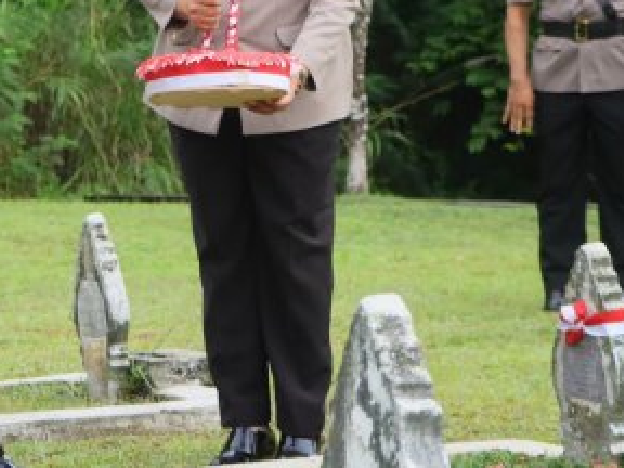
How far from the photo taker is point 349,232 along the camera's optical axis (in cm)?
1667

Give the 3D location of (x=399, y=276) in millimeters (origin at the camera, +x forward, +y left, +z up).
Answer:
(13485, -482, -232)

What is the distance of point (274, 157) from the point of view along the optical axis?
7006mm

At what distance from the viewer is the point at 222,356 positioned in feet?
23.4

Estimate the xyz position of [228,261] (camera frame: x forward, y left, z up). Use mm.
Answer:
(7162, 245, -80)

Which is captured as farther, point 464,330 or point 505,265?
point 505,265

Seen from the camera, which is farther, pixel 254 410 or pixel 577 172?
pixel 577 172

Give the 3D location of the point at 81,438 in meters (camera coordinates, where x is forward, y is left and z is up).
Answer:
(7.78, 0.74, -0.65)

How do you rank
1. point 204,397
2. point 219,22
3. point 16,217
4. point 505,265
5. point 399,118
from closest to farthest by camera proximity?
point 219,22, point 204,397, point 505,265, point 16,217, point 399,118

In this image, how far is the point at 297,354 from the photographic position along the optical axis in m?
7.05

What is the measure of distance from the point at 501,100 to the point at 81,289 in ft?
57.4

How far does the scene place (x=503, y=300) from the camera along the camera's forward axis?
12.1 m

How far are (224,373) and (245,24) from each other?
102cm

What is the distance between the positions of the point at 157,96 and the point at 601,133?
5209mm

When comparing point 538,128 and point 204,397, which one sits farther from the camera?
point 538,128

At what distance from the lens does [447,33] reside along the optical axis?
25742mm

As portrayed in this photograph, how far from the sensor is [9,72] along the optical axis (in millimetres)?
21496

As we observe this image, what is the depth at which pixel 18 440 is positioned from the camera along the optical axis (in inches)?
300

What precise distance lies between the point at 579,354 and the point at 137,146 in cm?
1601

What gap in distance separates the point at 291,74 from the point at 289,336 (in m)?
0.85

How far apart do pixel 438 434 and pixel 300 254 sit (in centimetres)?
307

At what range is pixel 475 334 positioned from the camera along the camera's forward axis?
34.0 feet

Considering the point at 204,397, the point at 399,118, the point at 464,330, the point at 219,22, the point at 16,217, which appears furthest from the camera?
the point at 399,118
